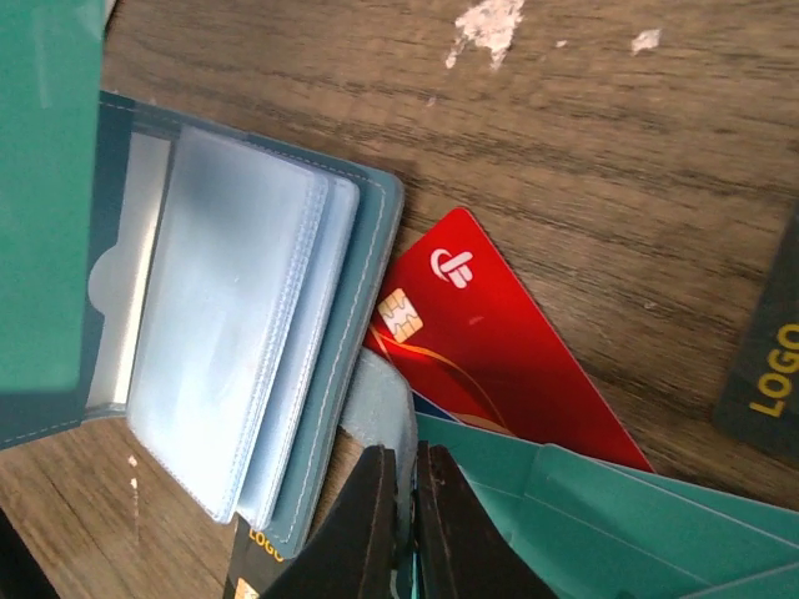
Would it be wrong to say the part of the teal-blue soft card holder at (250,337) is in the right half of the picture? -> yes
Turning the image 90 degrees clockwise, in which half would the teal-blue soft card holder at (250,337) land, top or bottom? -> top
